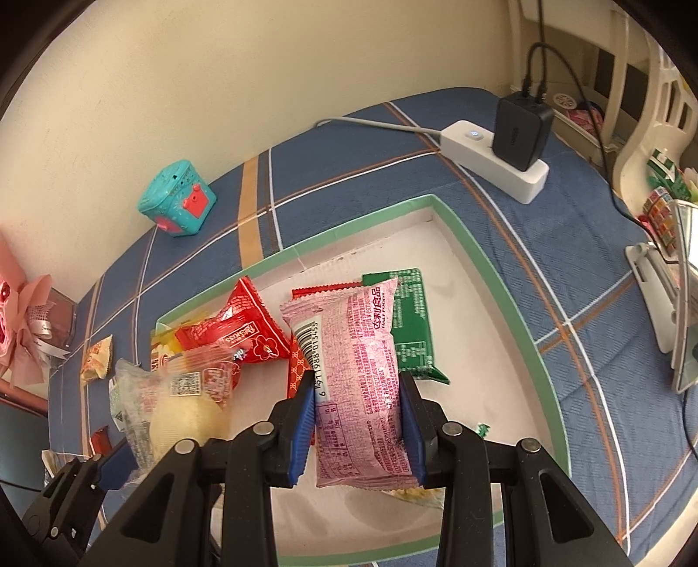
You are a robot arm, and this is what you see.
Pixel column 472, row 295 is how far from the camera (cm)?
18.4 cm
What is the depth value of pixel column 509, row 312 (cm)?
15.1 cm
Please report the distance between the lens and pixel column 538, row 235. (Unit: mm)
188 mm
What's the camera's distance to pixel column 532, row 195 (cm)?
19.7 cm
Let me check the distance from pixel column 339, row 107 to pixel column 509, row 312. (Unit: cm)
36.9 cm
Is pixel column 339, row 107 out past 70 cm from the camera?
No
